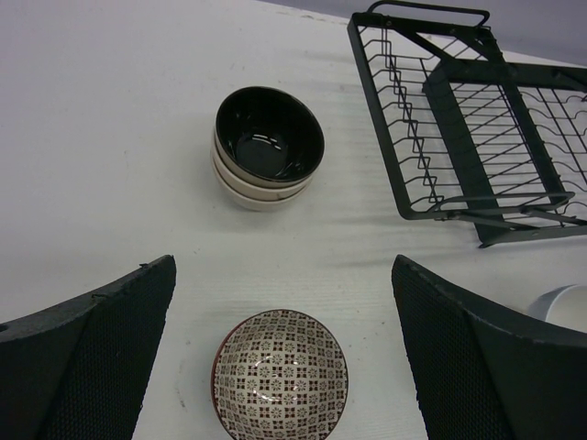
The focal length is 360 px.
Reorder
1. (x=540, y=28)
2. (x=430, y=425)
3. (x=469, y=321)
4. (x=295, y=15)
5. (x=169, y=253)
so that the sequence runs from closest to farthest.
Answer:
(x=469, y=321) < (x=430, y=425) < (x=169, y=253) < (x=295, y=15) < (x=540, y=28)

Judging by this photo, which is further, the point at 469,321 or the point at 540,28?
the point at 540,28

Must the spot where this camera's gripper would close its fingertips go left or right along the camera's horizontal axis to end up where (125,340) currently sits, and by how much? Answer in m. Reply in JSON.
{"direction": "left", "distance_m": 0.045}

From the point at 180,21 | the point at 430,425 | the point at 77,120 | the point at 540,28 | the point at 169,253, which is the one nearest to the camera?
the point at 430,425

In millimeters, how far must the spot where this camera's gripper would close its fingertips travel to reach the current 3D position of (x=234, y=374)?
220

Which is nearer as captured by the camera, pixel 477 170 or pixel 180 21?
pixel 477 170

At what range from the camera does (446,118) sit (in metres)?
0.53

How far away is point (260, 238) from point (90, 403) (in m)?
0.33

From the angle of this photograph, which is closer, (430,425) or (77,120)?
(430,425)

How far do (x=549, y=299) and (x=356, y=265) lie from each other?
0.20m

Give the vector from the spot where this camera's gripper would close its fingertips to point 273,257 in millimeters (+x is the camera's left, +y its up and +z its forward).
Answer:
(22, -16, 270)

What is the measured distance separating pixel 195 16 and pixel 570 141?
680mm

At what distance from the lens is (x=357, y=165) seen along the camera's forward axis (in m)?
0.50

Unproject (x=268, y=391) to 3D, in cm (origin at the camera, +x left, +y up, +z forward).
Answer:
(3.0, -16.1, 34.0)

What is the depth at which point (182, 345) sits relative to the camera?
35.8 centimetres

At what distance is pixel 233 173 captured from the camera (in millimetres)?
348

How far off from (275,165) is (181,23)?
302 millimetres

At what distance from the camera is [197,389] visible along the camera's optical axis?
346 mm

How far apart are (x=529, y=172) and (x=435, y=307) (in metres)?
0.59

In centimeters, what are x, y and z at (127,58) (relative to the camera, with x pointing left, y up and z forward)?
(23.0, 22.1, 47.4)

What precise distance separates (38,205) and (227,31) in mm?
358

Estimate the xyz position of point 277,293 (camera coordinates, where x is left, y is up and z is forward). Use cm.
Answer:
(2.5, -8.0, 40.3)

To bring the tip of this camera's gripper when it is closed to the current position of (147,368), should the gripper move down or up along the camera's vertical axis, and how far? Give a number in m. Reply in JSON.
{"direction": "down", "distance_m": 0.026}

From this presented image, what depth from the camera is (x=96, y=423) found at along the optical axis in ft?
0.30

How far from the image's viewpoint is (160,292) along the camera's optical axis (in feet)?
0.45

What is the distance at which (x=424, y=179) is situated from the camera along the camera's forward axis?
0.52 meters

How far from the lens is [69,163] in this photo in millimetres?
400
